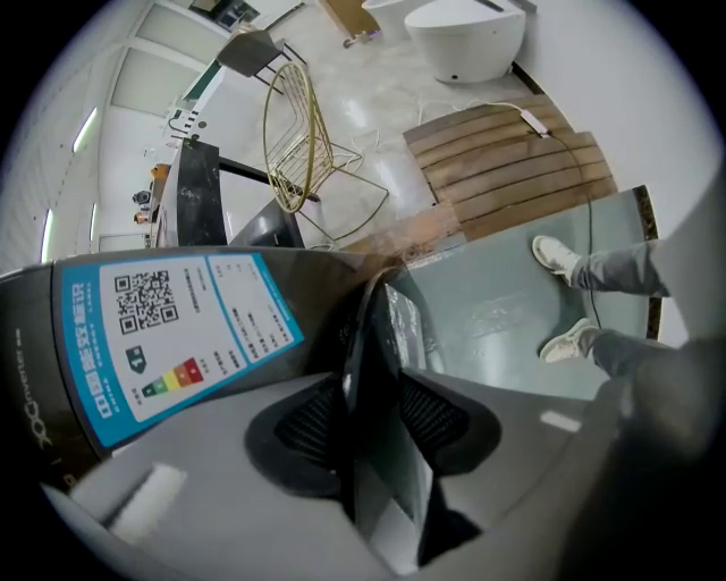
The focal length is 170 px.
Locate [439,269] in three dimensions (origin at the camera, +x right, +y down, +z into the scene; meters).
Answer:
(0.270, -0.065, 0.594)

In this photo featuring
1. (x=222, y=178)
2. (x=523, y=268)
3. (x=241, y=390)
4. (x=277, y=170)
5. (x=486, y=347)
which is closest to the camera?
(x=241, y=390)

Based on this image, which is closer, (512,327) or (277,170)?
(512,327)

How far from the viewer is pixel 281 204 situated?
0.63 m

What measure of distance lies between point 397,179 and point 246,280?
1.00 meters

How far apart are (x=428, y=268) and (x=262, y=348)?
1.985 ft

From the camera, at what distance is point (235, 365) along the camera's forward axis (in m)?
0.06

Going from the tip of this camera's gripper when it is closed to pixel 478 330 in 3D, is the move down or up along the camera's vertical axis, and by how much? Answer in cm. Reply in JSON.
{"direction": "down", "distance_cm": 11.1}

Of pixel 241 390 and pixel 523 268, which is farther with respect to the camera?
pixel 523 268

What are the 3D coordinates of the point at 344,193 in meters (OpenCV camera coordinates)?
(-0.134, -0.585, 0.980)

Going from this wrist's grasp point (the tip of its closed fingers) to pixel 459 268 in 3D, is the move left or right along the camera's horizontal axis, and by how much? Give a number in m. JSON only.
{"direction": "right", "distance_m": 0.330}

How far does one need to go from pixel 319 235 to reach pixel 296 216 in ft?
0.86

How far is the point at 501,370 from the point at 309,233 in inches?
51.49

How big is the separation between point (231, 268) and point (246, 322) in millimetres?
31

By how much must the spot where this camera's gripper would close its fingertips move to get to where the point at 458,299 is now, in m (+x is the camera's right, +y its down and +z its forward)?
(0.333, -0.010, 0.470)

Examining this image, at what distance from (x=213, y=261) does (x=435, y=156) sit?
0.97 meters

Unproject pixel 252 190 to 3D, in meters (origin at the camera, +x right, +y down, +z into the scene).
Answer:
(-1.072, -0.921, 1.311)

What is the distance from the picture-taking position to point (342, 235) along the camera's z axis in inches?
40.49

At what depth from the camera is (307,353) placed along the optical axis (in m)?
0.10

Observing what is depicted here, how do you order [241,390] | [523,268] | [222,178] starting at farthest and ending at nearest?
[222,178]
[523,268]
[241,390]

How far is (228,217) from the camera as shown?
1.52 metres

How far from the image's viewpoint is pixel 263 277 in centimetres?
10.3

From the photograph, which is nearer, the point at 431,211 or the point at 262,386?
the point at 262,386

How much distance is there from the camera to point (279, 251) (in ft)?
0.38

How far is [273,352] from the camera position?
0.295 feet

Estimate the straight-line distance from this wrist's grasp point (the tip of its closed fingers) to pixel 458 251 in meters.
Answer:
0.58

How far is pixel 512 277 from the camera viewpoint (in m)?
0.50
